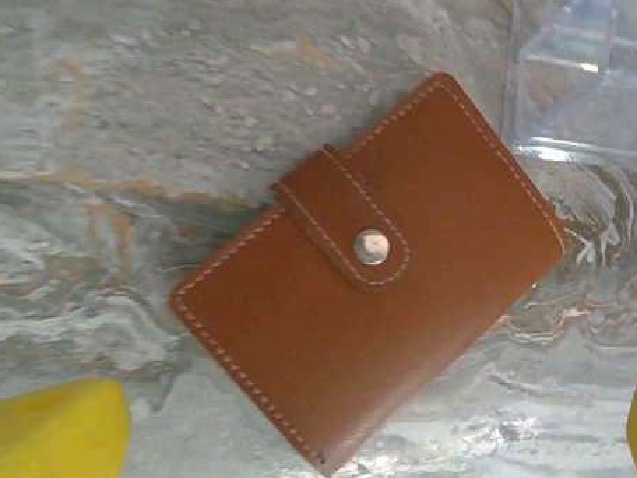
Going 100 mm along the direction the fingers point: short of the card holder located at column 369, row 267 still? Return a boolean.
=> False
